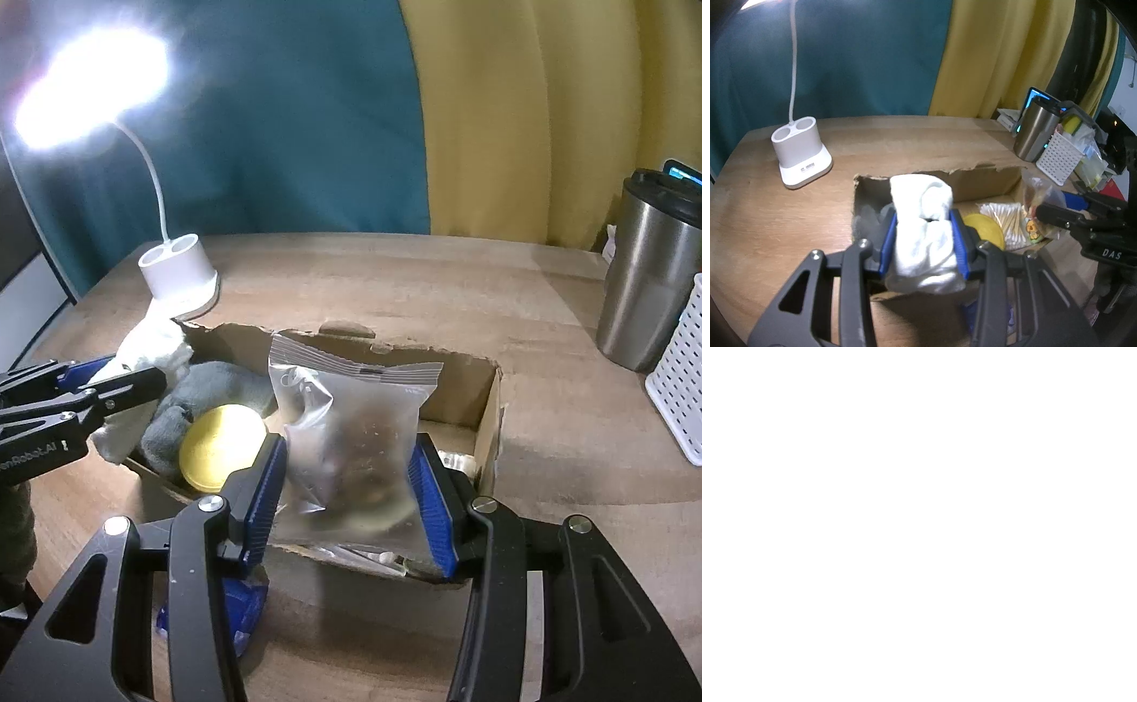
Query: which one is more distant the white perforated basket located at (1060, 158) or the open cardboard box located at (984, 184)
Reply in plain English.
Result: I think the white perforated basket.
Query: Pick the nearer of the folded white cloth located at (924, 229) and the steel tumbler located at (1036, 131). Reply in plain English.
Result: Pretty sure it's the folded white cloth.
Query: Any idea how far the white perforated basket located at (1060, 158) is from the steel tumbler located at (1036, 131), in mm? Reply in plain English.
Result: Estimated: 93 millimeters.
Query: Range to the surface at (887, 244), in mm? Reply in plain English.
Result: Looks like 80 millimeters.
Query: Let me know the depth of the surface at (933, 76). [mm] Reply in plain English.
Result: About 366 millimeters from the camera.
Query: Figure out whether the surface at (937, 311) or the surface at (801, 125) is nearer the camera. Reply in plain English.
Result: The surface at (937, 311), it seems.
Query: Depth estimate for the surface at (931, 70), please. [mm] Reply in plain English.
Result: 350 millimeters.
